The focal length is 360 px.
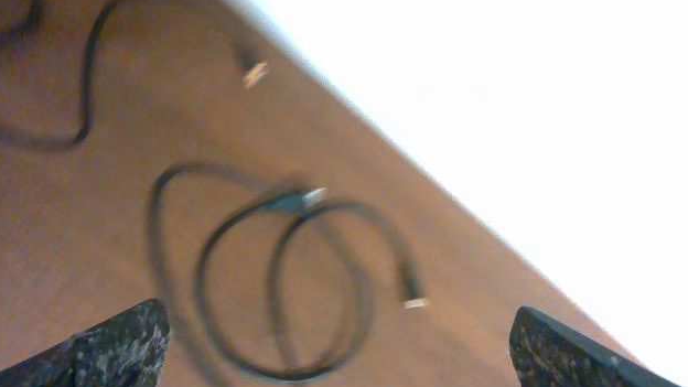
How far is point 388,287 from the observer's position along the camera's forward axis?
0.350 meters

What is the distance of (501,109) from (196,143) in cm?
27.9

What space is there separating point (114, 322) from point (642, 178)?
1.276 ft

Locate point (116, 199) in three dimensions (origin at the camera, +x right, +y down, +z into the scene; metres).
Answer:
(-0.177, 0.004, 0.279)

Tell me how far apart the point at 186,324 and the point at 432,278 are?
0.776 feet

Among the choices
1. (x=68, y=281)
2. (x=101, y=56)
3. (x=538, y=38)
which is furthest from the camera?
(x=101, y=56)

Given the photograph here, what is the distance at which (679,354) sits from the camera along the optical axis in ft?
1.469

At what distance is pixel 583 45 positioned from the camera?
0.850ft

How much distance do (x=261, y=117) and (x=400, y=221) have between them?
0.177 meters

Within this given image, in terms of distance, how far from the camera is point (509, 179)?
0.385 meters

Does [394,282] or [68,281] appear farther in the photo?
[394,282]

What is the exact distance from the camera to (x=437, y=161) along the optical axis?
422 millimetres

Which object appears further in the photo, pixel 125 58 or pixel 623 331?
pixel 623 331

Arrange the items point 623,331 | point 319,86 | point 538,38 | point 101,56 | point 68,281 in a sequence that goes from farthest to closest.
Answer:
point 623,331 → point 319,86 → point 101,56 → point 538,38 → point 68,281

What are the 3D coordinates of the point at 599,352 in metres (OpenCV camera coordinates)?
(0.050, 0.031, 0.068)

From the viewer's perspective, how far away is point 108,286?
10.18 inches

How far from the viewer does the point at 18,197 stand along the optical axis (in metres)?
0.254

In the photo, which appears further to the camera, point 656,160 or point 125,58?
point 125,58

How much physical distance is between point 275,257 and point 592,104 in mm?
293

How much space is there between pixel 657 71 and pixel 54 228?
0.443m

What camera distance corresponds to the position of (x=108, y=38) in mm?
317

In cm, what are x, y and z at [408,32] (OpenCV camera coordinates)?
(5.8, -14.5, 32.3)

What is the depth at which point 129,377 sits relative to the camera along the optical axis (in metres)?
0.079
